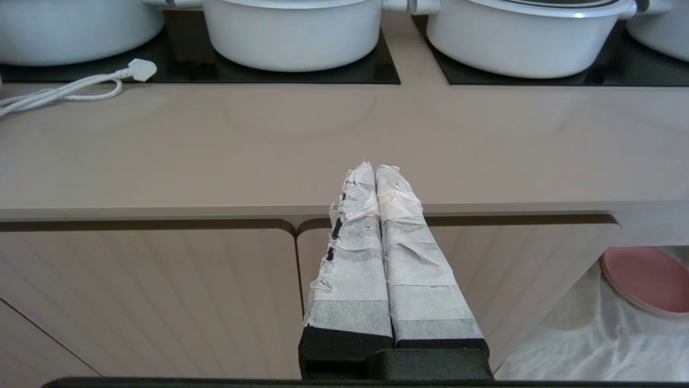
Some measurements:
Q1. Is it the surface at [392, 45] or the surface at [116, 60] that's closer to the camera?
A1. the surface at [116, 60]

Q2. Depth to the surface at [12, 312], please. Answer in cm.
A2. 43.8 cm

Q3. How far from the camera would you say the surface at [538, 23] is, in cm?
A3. 51.0 cm

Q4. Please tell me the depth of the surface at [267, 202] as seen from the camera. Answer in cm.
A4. 35.5 cm

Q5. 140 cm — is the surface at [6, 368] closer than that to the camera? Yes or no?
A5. yes

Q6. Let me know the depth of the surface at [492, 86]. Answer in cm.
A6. 56.8 cm

